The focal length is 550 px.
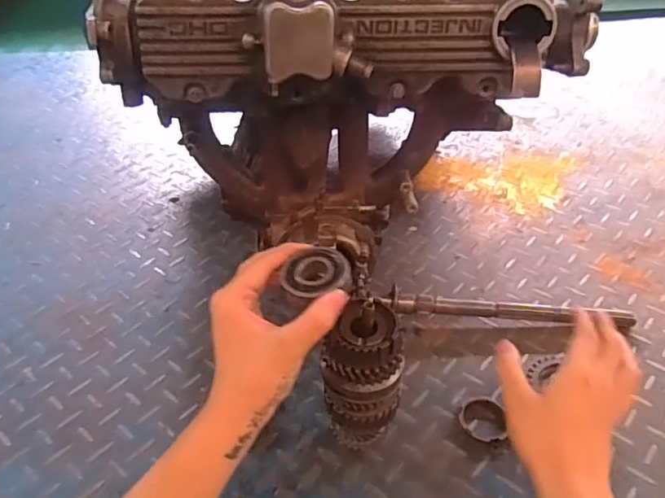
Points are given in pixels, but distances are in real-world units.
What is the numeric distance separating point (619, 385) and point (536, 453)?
0.309 ft

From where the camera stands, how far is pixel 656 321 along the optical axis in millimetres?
657

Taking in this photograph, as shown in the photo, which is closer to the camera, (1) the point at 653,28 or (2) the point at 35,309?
(2) the point at 35,309

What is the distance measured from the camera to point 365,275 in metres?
0.62

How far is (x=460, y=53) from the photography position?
1.649 feet

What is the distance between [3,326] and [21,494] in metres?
0.23

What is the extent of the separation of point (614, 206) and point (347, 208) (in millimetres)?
450

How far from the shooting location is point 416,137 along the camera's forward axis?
0.67m

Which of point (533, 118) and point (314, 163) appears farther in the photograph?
point (533, 118)

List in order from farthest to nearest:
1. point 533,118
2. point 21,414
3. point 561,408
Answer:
point 533,118
point 21,414
point 561,408

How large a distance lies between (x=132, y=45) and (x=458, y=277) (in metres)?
0.47

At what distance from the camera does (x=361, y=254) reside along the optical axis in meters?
0.60

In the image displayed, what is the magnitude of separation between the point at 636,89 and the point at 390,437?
89.0cm

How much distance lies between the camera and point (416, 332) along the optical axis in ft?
2.13

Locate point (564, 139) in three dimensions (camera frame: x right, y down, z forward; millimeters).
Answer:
(394, -186, 954)

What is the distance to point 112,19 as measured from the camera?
46.2 centimetres

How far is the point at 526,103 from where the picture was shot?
1.02 m

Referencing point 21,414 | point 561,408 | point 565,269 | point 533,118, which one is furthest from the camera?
point 533,118

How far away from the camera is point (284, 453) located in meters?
0.52

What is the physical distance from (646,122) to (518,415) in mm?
770

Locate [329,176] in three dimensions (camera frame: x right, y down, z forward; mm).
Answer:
(-4, -90, 684)

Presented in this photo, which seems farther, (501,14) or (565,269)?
(565,269)

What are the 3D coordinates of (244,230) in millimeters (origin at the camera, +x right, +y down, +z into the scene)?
(-127, -26, 779)
